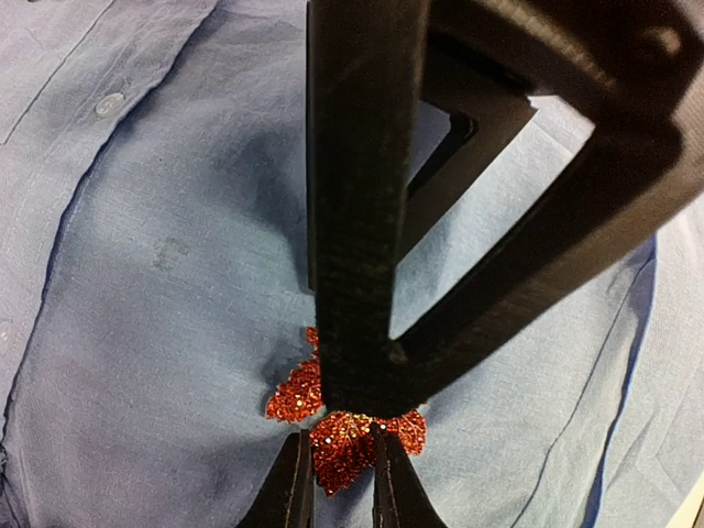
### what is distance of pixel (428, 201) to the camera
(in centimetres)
9.6

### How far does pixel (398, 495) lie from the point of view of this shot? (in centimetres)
6.3

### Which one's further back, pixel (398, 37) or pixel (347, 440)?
pixel (347, 440)

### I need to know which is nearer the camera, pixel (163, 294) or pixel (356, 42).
pixel (356, 42)

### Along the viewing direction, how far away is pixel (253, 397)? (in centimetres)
8.9

